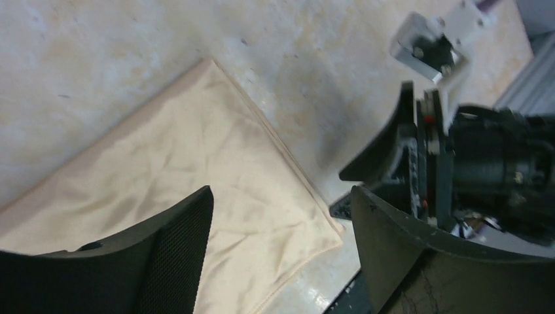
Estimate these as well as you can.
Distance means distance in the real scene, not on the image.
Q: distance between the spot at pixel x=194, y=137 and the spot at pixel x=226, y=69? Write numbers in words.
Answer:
three inches
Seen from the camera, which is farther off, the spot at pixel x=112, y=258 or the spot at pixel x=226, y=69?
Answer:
the spot at pixel x=226, y=69
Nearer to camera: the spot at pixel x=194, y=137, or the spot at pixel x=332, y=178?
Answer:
the spot at pixel x=194, y=137
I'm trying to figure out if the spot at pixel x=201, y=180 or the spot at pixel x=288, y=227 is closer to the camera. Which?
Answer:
the spot at pixel x=201, y=180
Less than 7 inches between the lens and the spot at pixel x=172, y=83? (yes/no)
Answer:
no
